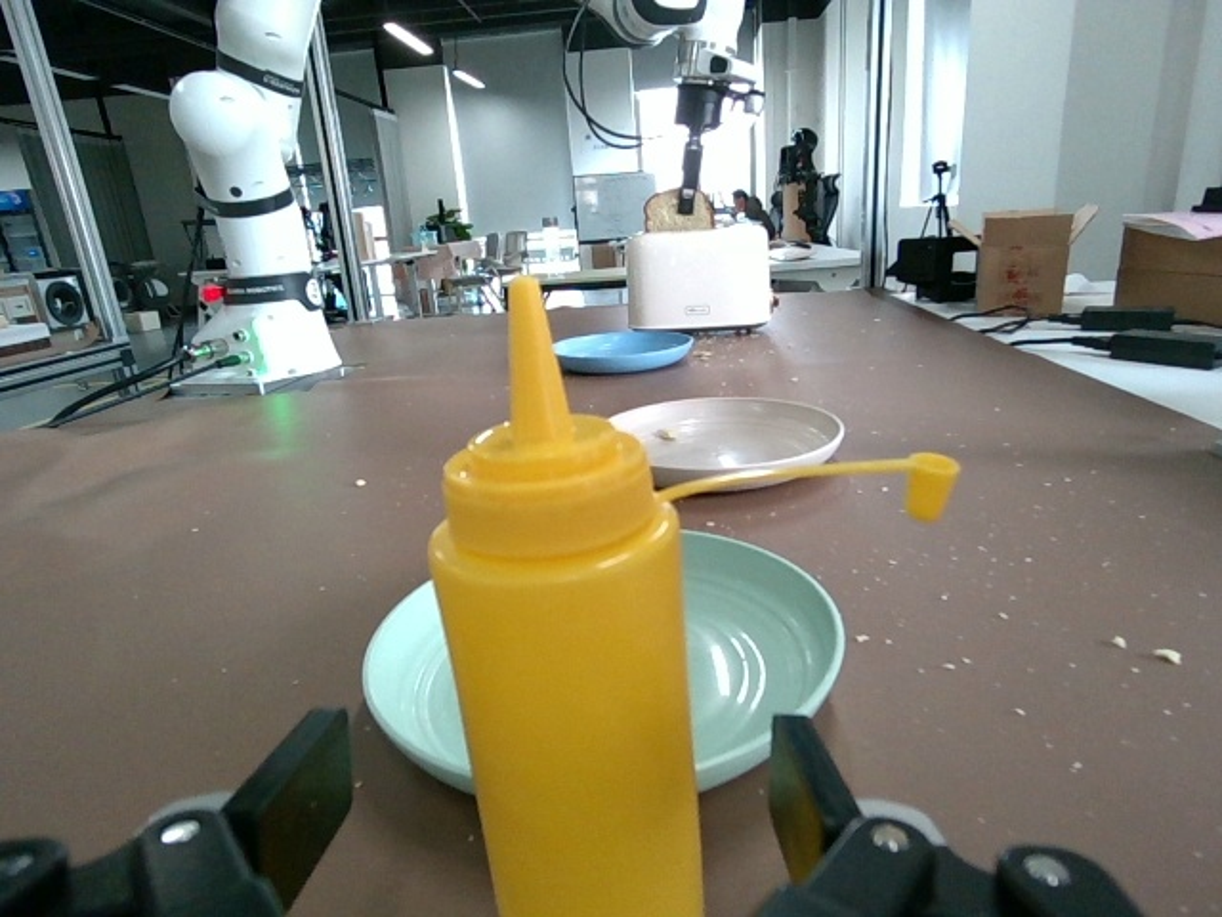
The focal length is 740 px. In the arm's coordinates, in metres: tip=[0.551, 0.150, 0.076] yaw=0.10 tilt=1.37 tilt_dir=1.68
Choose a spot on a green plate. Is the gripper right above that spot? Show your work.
Green plate: pixel (764, 660)
Where the gripper would land: below the image
Gap right in the image ~ 0.069 m
Gap up in the image ~ 0.133 m
Image right, in the arm's axes = (cos(yaw), sin(yaw)) = (cos(0.10), sin(0.10)) = (0.995, 0.100)
Image up, in the arm's axes = (-sin(yaw), cos(yaw)) = (-0.100, 0.995)
Move = gap right * image right + gap up * image up = 0.069 * (0.995, 0.100) + 0.133 * (-0.100, 0.995) = (0.055, 0.139) m
Goal = tip + move = (0.551, 0.150) + (0.055, 0.139) = (0.606, 0.289) m
Length of the move = sqrt(0.055**2 + 0.139**2) = 0.149 m
Lined up (within 0.02 m)? 0.149 >= 0.02, so no
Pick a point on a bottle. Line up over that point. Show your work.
Bottle: pixel (566, 669)
Where the gripper would land: below the image
Gap right in the image ~ 0.004 m
Gap up in the image ~ -0.029 m, ignoring height (the point only appears above the landing spot because of the viewpoint)
Image right, in the arm's axes = (cos(yaw), sin(yaw)) = (cos(0.10), sin(0.10)) = (0.995, 0.100)
Image up, in the arm's axes = (-sin(yaw), cos(yaw)) = (-0.100, 0.995)
Move = gap right * image right + gap up * image up = 0.004 * (0.995, 0.100) + (-0.029) * (-0.100, 0.995) = (0.007, -0.028) m
Goal = tip + move = (0.551, 0.150) + (0.007, -0.028) = (0.558, 0.122) m
Length of the move = sqrt(0.007**2 + (-0.028)**2) = 0.029 m
Lined up already (within 0.02 m)? 0.029 >= 0.02, so no
